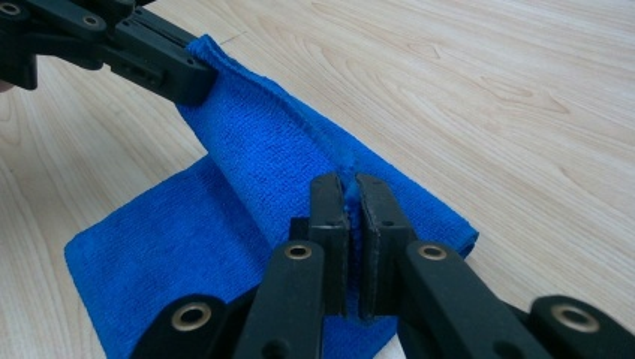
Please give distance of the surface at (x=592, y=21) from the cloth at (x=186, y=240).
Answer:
approx 14.2 inches
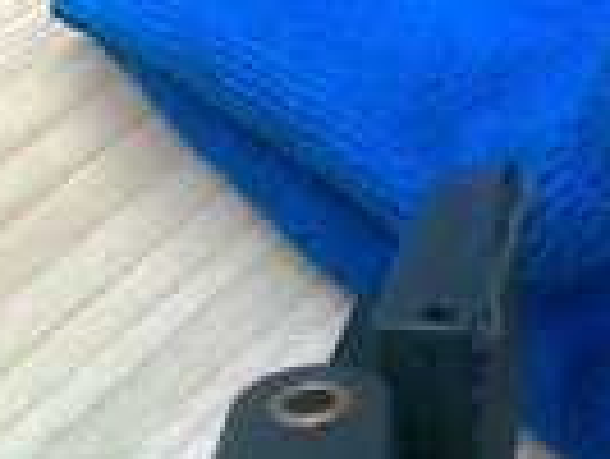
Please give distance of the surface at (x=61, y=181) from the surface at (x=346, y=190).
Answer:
approx 2.0 inches
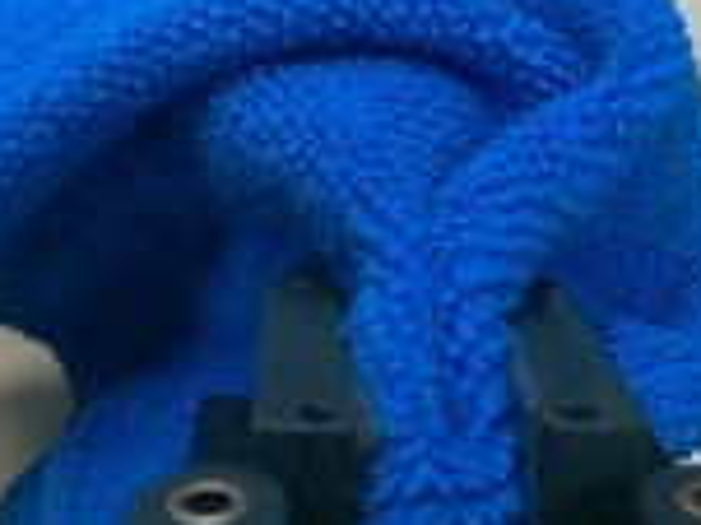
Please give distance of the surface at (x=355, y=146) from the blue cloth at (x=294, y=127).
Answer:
approx 0.3 inches
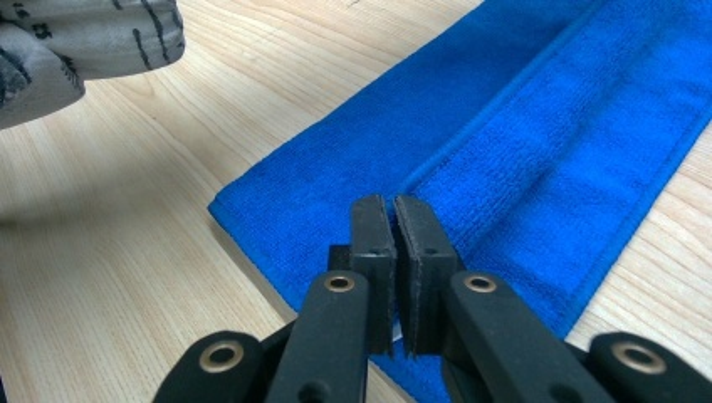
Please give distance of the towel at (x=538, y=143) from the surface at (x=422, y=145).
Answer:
approx 2.1 inches
